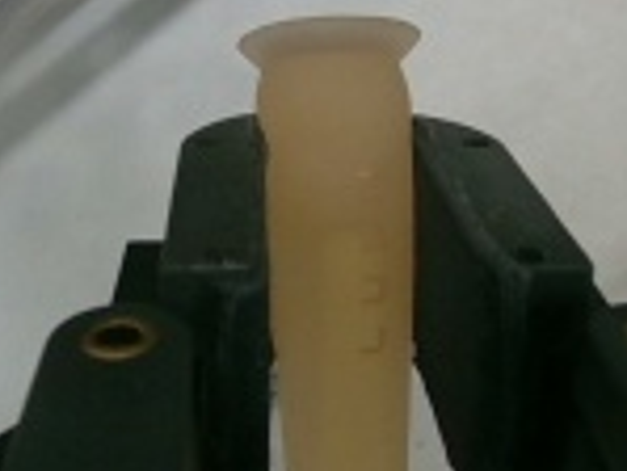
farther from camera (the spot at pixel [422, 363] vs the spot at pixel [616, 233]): the spot at pixel [616, 233]
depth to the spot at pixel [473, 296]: 0.077 meters
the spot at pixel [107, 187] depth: 0.155 meters
